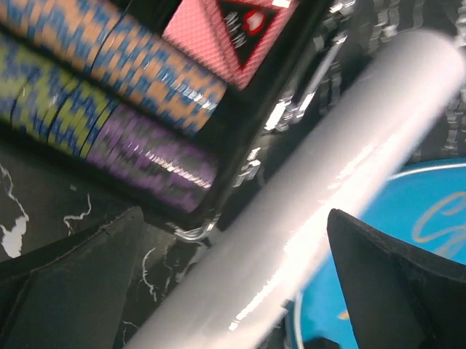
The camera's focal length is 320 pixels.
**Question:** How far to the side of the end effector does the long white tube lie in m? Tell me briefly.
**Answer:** 0.007 metres left.

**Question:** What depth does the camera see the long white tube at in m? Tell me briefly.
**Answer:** 0.189 metres.

